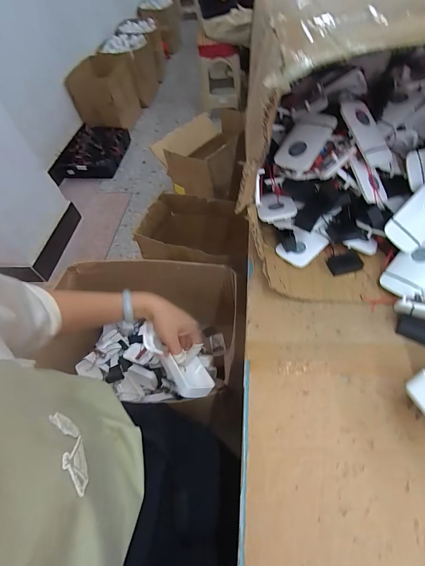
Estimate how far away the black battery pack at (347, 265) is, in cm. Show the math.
Edge pixels: (328, 268), (361, 259)
Actual size ≈ 5.4 cm
Size in the image = √((361 - 328)² + (268 - 259)²) = 34 px
Focal length ≈ 290 px
Depth = focal length × actual size / size in the image = 290 × 5.4 / 34 = 46.1 cm
